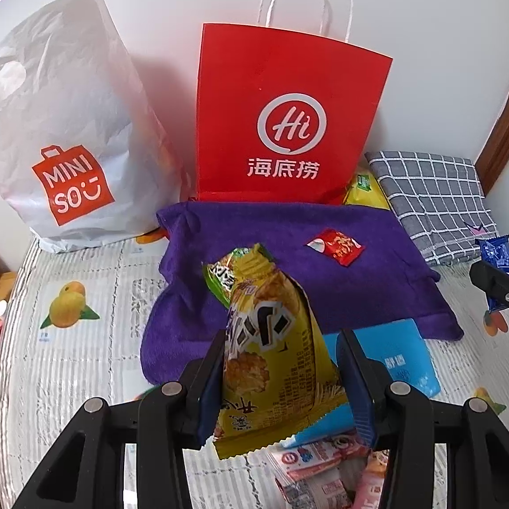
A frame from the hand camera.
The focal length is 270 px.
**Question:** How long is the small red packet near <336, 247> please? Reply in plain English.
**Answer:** 62 mm or so.

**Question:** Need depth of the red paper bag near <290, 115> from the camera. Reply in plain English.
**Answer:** Its depth is about 285 mm.

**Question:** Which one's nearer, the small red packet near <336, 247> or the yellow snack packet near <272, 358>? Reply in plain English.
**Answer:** That would be the yellow snack packet.

